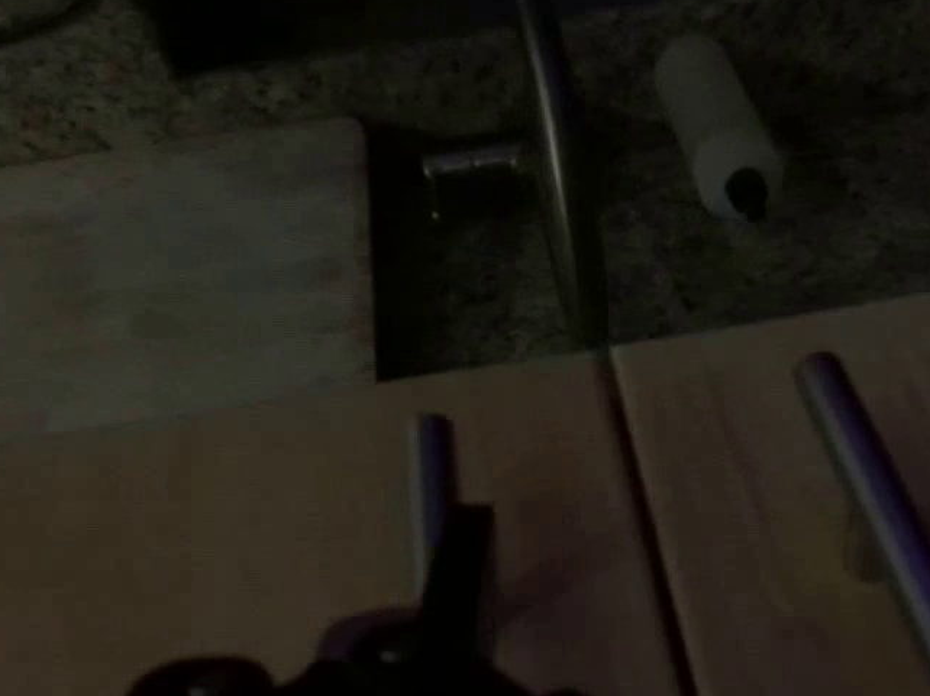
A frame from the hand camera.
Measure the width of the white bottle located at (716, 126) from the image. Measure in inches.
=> 2.3 inches
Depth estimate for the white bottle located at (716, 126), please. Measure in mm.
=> 756 millimetres
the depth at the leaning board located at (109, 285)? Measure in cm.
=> 74.4 centimetres
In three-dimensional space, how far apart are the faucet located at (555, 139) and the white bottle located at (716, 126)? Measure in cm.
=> 25.4 centimetres
